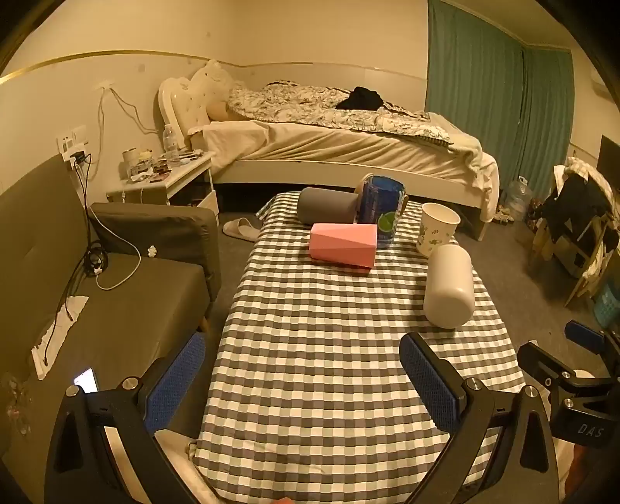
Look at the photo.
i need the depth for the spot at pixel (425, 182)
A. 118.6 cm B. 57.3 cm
A
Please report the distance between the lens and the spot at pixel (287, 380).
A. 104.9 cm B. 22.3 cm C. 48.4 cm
B
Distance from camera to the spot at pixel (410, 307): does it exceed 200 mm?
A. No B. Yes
B
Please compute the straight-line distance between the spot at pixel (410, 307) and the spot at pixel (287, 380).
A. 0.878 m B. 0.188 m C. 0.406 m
B
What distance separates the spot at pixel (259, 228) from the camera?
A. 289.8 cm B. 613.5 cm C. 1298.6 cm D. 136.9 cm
D
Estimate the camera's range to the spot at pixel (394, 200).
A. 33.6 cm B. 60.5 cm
A
